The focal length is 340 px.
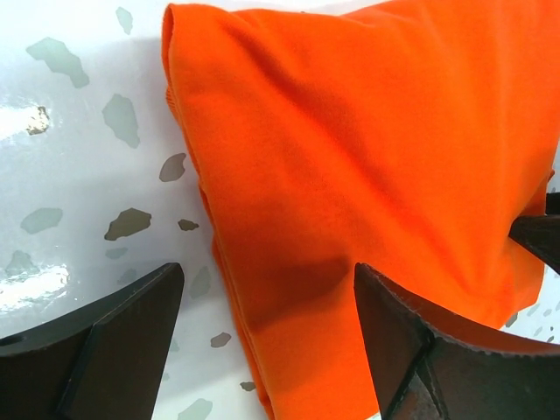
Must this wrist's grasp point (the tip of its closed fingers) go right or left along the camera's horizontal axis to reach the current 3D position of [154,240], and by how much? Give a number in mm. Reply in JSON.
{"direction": "left", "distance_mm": 47}

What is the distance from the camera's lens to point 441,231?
175 millimetres

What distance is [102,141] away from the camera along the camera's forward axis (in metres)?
0.127

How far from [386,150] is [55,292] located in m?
0.147

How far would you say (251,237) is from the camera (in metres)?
0.133

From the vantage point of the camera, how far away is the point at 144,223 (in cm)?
14.1

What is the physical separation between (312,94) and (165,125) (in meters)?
0.059

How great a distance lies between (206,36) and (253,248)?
0.075 metres

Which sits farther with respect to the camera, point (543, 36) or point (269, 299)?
point (543, 36)

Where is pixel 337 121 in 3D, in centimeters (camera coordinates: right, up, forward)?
(2.0, 3.6, 13.4)

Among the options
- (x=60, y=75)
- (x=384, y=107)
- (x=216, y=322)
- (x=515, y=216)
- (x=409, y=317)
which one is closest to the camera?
(x=409, y=317)

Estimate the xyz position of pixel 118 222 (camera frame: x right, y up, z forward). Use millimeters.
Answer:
(-67, -4, 136)

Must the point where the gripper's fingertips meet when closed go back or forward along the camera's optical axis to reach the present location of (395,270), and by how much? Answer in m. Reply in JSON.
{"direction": "forward", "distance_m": 0.020}

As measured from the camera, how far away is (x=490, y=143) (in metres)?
0.173

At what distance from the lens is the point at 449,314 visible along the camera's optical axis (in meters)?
0.089

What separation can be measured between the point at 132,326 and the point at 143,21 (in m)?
0.106

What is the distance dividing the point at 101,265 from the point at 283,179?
82mm

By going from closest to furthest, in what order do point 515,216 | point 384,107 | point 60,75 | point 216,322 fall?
point 60,75 → point 384,107 → point 216,322 → point 515,216

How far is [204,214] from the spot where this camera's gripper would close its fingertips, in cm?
3.6

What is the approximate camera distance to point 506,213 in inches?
7.70

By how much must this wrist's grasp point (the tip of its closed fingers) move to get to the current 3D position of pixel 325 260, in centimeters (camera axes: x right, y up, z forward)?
(2.5, 0.4, 0.0)

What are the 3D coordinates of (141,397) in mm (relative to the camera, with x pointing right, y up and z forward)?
(-44, -57, 103)

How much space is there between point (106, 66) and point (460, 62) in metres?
0.151

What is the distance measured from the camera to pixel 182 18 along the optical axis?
0.097m

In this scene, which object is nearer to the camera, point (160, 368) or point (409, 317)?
point (409, 317)

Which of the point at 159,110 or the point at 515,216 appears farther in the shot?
the point at 515,216

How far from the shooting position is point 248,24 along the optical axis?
0.362ft
